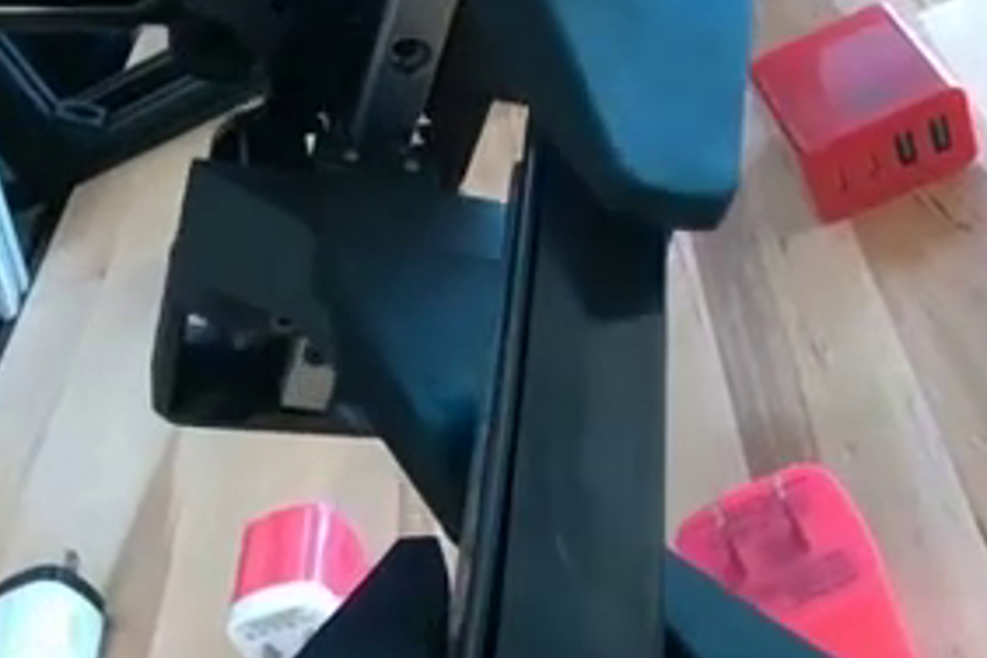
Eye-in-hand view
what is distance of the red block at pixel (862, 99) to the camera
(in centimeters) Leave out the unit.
31.0

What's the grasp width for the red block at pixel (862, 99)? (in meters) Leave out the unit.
0.044

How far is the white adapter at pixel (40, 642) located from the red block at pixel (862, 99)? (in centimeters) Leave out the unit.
27.6

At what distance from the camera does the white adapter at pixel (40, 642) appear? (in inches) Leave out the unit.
12.7

